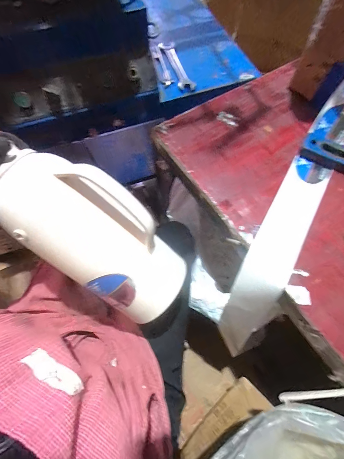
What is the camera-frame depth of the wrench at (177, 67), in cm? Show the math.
Edges: (162, 43), (189, 90)
Real size across the line of sight ~ 14.5 cm
Size in pixels = sqrt((189 - 162)**2 + (90 - 43)**2) = 54 px
Focal length ~ 240 px
Depth = focal length * real size / size in pixels = 240 * 14.5 / 54 = 64.4 cm
